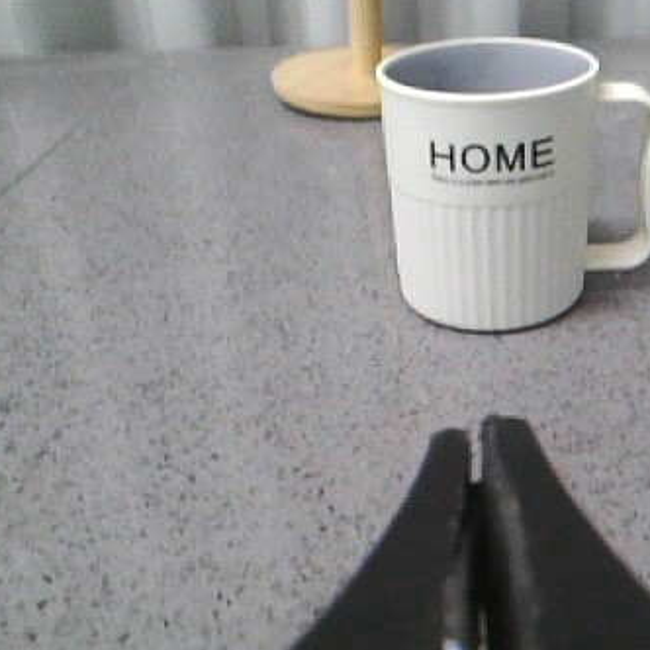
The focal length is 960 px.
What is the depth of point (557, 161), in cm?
34.7
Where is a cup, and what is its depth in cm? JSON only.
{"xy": [488, 120], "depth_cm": 33.1}
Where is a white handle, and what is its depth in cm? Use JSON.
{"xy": [605, 257], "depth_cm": 40.2}
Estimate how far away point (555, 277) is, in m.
0.371
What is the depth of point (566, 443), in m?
0.312
